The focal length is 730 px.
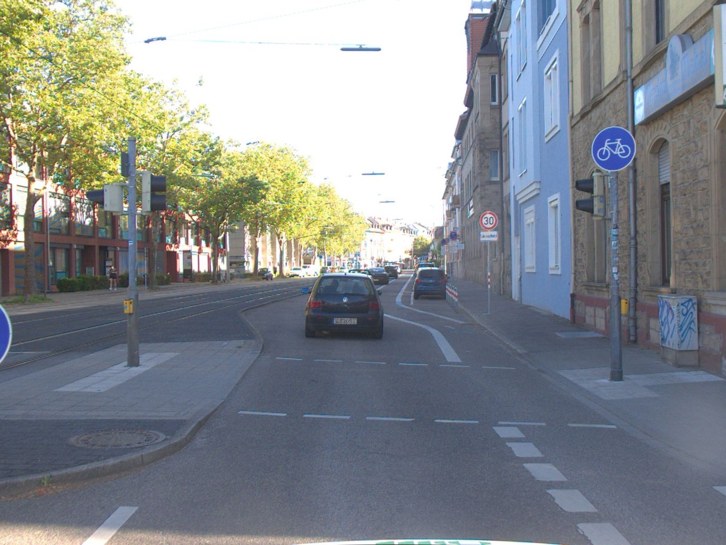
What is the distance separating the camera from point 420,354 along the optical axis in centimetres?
1339

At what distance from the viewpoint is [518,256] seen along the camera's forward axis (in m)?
31.0

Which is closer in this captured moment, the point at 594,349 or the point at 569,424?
the point at 569,424

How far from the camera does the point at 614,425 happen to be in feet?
24.0

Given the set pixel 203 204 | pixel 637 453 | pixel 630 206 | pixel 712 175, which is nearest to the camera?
pixel 637 453

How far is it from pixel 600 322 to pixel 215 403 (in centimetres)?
1065

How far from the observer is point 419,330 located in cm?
1834

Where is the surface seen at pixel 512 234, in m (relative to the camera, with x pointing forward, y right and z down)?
(31.96, 6.57, -1.60)

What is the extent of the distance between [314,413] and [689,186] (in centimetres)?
711

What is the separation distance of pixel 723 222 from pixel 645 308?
3628mm

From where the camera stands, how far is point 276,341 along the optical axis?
1521 centimetres

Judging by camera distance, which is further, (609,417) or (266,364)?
(266,364)

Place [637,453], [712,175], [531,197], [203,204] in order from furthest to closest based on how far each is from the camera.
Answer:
[203,204] > [531,197] > [712,175] > [637,453]

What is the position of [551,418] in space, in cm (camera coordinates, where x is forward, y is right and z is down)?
(780, 203, 149)

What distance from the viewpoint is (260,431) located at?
7127 millimetres

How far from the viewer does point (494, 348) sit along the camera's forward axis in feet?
48.0

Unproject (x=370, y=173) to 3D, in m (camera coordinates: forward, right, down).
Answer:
(52.59, 0.52, -6.79)

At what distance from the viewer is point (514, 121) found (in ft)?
93.6

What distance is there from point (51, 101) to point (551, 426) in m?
33.0

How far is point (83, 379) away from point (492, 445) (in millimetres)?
5988

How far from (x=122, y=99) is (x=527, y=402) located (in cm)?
3387

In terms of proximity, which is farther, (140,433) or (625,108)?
(625,108)

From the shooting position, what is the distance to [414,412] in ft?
26.6
